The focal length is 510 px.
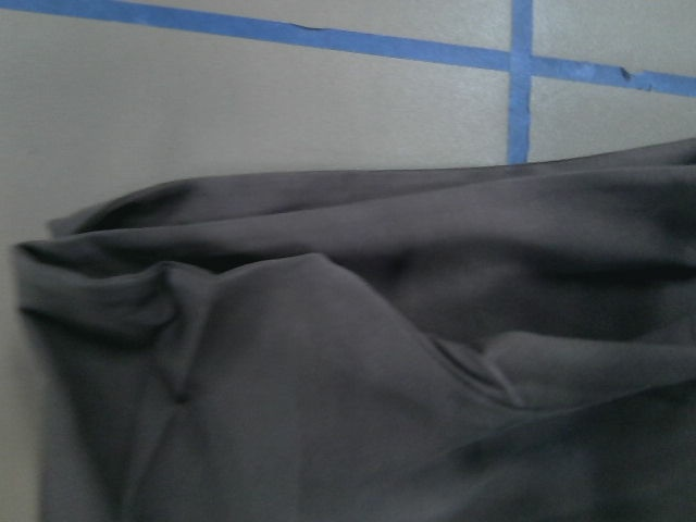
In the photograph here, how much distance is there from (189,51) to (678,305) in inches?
9.00

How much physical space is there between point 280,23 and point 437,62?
0.233ft

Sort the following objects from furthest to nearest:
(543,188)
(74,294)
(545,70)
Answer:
(545,70) > (543,188) > (74,294)

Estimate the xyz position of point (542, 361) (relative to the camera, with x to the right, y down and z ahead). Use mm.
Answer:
(68, 34, 178)

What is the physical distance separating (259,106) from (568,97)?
0.447 feet

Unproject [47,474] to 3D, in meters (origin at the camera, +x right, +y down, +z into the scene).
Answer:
(-0.106, 0.074, 0.177)

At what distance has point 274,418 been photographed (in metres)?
0.181

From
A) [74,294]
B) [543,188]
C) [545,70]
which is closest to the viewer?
[74,294]

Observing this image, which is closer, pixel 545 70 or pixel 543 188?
pixel 543 188

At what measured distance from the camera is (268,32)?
0.219 metres

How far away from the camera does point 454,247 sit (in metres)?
0.195

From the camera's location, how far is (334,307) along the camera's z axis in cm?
18.2

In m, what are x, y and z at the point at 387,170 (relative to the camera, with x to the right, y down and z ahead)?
(0.016, -0.039, 0.209)

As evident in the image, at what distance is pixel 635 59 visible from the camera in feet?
0.759

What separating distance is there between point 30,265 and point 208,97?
95mm

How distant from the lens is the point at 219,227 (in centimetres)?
18.2

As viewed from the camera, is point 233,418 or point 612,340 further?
point 612,340

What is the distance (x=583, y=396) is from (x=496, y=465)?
4.1cm

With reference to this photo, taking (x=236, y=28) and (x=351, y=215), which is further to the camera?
(x=236, y=28)

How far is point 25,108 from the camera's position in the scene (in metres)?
0.205

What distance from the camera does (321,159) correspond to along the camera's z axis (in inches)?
8.33

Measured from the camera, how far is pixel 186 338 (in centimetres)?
18.1

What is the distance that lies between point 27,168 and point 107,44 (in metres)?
0.062
